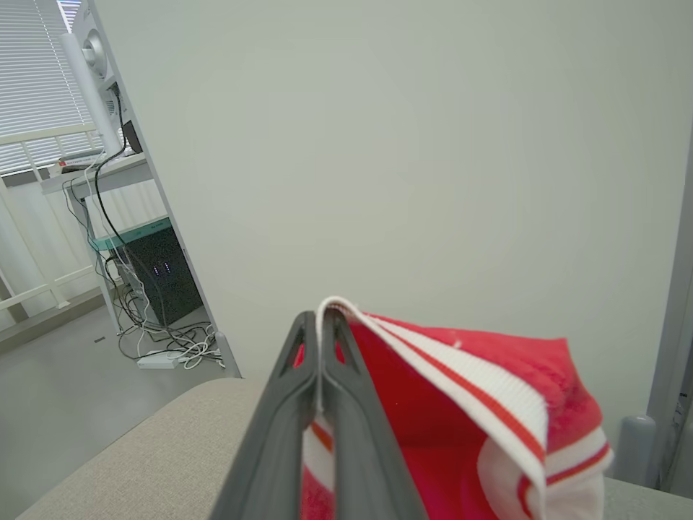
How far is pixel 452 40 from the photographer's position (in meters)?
0.46

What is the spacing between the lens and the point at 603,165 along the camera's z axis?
1.421ft

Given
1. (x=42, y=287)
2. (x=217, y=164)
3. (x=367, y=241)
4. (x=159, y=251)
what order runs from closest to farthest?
(x=367, y=241) → (x=217, y=164) → (x=159, y=251) → (x=42, y=287)

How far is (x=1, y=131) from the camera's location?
1467mm

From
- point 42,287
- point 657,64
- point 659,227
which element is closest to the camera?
point 657,64

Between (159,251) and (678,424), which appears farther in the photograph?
(159,251)

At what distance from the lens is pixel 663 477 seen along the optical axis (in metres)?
0.54

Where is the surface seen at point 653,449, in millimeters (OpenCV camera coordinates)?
(433, 268, 520)

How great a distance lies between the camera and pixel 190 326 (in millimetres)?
1628

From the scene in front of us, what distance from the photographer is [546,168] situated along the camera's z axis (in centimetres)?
46.2

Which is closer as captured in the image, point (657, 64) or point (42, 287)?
point (657, 64)

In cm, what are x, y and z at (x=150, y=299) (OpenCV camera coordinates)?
(-81.9, 16.5, 142.1)

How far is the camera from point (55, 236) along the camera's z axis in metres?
1.71

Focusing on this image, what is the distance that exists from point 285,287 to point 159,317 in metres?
0.95

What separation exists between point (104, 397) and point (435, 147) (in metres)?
1.38

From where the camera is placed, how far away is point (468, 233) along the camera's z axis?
54.3 cm

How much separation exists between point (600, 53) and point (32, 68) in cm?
223.9

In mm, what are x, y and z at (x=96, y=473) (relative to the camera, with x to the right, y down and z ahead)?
(-324, 278, 427)

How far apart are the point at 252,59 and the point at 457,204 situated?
0.43 meters

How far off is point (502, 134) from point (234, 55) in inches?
18.67

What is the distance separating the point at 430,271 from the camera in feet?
1.97

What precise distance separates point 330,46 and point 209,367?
115.2 centimetres

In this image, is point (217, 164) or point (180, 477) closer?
point (180, 477)
